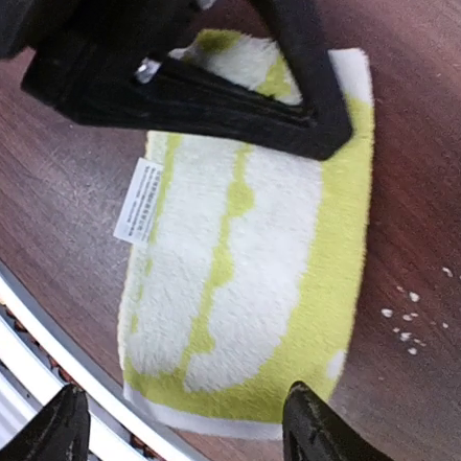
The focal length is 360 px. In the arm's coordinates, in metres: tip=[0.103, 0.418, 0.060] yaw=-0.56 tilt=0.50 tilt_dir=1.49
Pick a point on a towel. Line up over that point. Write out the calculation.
Towel: at (241, 285)
Going straight down, the gripper lands at: (190, 391)
Offset right in the picture ≈ 0.015 m
Offset up in the picture ≈ 0.033 m
Picture right, in the arm's axes = (cos(yaw), sin(yaw)) = (cos(-0.56), sin(-0.56)) = (0.847, -0.531)
Picture up, in the arm's axes = (-sin(yaw), cos(yaw)) = (0.531, 0.847)
Move = offset right * picture right + offset up * picture up = 0.015 * (0.847, -0.531) + 0.033 * (0.531, 0.847) = (0.030, 0.020) m
Target = tip + move = (0.103, 0.418) + (0.030, 0.020) = (0.133, 0.438) m
Length of the move = sqrt(0.030^2 + 0.020^2) = 0.036 m
Lined up before moving (within 0.02 m)? 0.036 >= 0.02, so no
